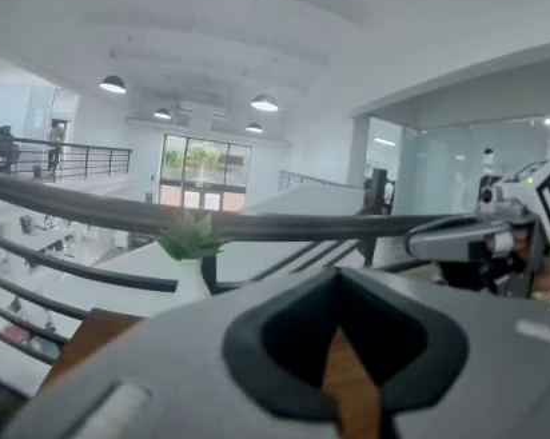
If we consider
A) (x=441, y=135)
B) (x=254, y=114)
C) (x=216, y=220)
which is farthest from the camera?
(x=254, y=114)

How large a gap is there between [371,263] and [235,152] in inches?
193.59

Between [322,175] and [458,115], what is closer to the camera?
[458,115]

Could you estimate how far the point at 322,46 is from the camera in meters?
2.956

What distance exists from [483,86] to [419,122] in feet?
5.047

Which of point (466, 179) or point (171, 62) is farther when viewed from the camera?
point (171, 62)

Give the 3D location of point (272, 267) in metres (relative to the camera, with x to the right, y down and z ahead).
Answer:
(-0.030, 0.539, 2.339)

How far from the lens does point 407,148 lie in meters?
3.452

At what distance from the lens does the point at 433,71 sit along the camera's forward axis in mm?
1168

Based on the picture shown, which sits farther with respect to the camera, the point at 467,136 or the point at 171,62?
the point at 171,62

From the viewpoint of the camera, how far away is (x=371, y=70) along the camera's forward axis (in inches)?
82.61

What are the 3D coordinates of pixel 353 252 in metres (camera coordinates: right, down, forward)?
(1.021, 0.481, 2.611)

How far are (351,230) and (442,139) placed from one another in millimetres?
3996

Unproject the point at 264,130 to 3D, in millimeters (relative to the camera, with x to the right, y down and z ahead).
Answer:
(-385, -2653, 5740)

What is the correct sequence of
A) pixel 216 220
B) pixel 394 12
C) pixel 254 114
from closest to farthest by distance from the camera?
pixel 216 220
pixel 394 12
pixel 254 114

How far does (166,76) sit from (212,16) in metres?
2.969

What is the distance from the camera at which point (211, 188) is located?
610.8 cm

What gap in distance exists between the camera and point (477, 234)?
0.437 feet

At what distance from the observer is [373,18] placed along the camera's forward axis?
1831mm

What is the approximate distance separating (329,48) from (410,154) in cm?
287.6

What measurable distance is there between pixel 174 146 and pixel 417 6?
6.812 metres

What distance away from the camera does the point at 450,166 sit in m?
2.758

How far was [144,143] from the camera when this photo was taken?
578.7cm
